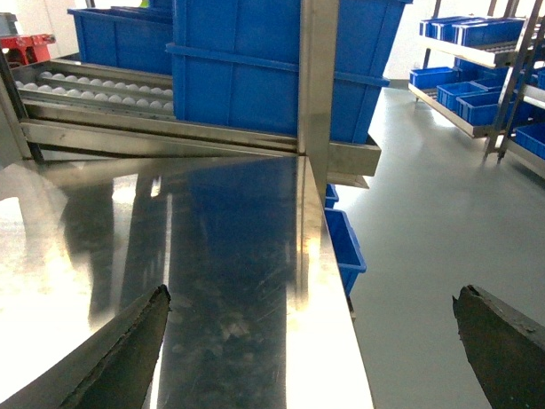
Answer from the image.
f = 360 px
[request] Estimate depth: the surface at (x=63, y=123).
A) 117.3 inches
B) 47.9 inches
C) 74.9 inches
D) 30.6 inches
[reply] D
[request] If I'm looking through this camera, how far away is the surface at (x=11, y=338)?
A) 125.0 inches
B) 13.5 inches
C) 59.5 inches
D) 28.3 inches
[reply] B
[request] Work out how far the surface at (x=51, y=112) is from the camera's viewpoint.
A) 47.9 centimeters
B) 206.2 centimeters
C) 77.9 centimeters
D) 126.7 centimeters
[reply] C
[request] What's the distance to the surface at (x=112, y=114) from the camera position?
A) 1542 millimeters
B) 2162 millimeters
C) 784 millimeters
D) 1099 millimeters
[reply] C
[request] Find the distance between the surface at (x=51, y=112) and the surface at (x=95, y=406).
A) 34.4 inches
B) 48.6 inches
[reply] A
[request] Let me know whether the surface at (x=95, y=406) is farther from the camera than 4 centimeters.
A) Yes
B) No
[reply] A
